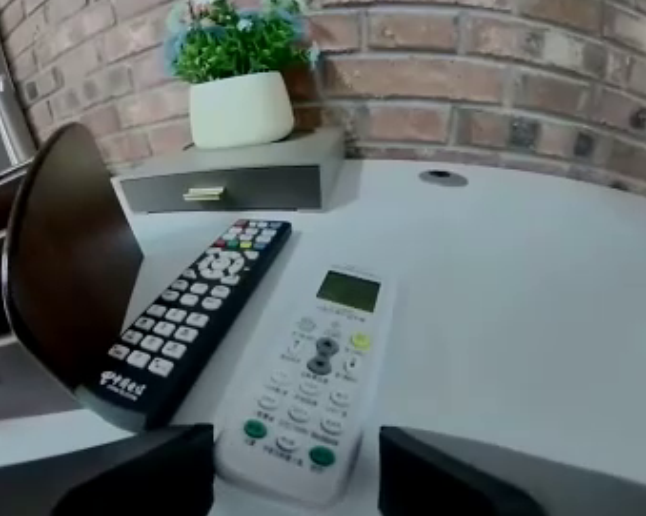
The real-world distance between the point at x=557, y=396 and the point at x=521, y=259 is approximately 12 centimetres.
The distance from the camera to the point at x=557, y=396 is 11 centimetres.
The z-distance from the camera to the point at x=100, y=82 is 39 centimetres.
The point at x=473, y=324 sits 16 centimetres from the camera.
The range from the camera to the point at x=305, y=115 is 39 centimetres.
